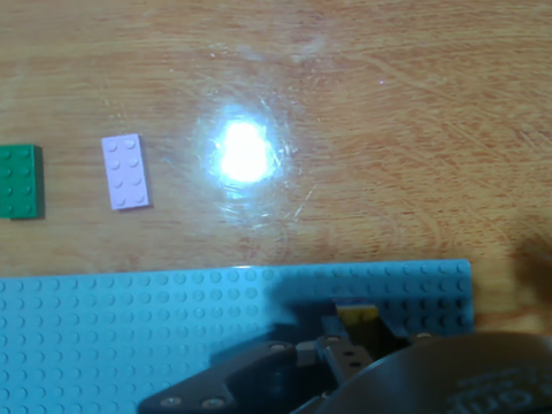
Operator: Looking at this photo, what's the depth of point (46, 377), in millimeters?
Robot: 229 mm
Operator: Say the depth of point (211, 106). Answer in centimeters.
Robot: 24 cm
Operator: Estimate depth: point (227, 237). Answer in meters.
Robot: 0.24 m
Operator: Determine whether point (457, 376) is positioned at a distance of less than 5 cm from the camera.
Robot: No
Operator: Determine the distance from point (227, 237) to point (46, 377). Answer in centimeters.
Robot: 10 cm
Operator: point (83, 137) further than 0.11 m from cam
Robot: Yes
